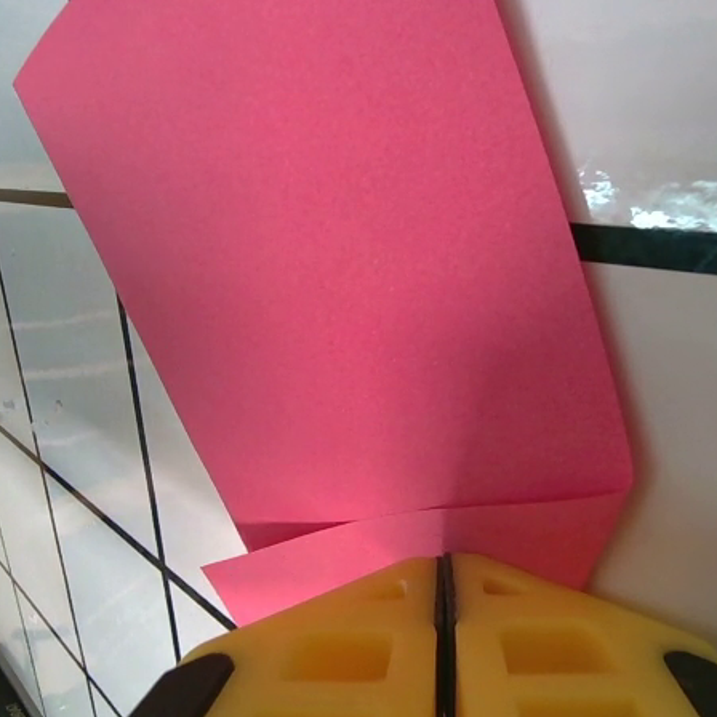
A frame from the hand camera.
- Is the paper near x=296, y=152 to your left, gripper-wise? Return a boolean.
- True
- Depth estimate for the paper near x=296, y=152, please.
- 92 mm.
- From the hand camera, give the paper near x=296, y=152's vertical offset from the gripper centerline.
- Up: 58 mm.
